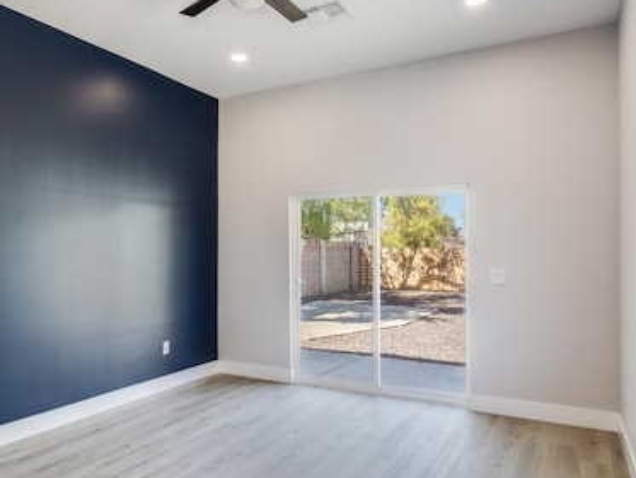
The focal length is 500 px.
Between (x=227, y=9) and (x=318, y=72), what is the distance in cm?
154

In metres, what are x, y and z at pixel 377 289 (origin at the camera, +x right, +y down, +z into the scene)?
(0.58, 0.51, 5.07)

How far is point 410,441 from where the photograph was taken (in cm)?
371

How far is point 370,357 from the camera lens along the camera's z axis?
5184 mm

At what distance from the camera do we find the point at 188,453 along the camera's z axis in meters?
3.36

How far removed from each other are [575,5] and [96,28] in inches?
143

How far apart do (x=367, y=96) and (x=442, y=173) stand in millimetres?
1096

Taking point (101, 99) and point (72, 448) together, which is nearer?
point (72, 448)

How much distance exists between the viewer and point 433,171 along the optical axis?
15.5 ft

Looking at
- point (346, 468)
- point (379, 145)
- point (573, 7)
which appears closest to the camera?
point (346, 468)

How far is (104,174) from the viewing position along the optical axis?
4.29 m

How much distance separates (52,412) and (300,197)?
3.13 metres

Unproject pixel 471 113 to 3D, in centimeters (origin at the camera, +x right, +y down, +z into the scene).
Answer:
(134, -111, 458)

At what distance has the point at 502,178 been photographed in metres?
4.47

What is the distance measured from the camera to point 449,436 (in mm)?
3827

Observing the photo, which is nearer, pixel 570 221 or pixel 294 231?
pixel 570 221

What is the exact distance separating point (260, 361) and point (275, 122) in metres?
2.65

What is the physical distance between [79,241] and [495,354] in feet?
12.1

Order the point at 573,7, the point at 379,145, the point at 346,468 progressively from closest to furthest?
the point at 346,468
the point at 573,7
the point at 379,145

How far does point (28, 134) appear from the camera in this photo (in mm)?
3650

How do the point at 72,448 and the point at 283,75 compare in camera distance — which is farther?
the point at 283,75

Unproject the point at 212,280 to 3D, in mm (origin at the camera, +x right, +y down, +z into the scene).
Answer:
(-1233, 485, 5637)

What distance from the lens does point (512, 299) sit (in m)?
4.40
